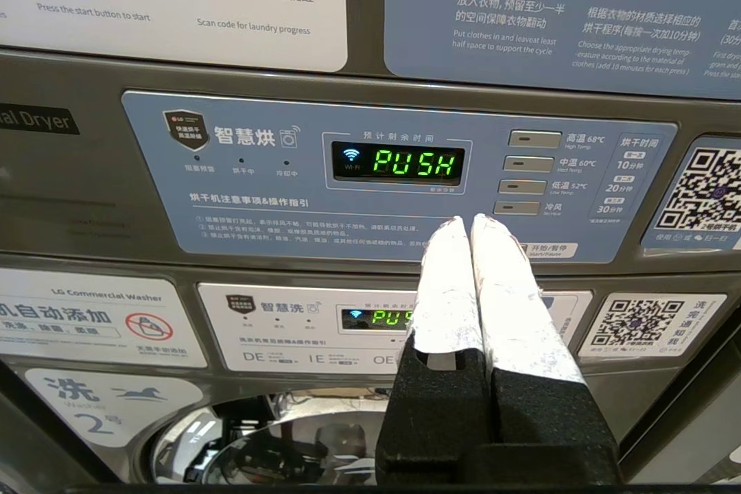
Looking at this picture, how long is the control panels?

roughly 282 mm

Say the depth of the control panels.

roughly 245 mm

